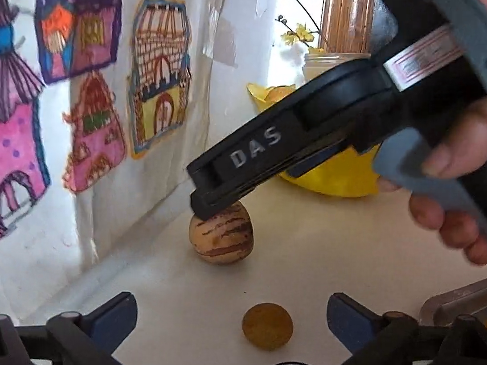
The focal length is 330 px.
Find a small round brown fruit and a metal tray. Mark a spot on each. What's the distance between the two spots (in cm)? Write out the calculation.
Small round brown fruit: at (267, 326), depth ≈ 17.4 cm
Metal tray: at (469, 300), depth ≈ 21.1 cm
Offset in the image plane ≈ 17.4 cm
Depth offset = 21.1 - 17.4 = 3.7 cm
Straight-line distance = √(offset in the image plane² + depth offset²) = √(17.4² + 3.7²) = 17.8 cm
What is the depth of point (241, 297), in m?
0.21
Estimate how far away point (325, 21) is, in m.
0.40
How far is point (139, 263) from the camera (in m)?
0.23
